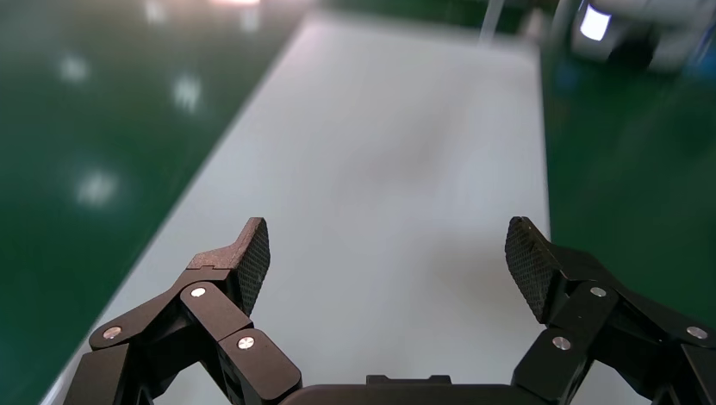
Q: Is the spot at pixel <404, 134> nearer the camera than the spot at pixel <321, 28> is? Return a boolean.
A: true
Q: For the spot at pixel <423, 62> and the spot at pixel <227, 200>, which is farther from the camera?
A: spot at pixel <423, 62>
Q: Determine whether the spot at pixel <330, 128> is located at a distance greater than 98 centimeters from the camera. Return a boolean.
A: false
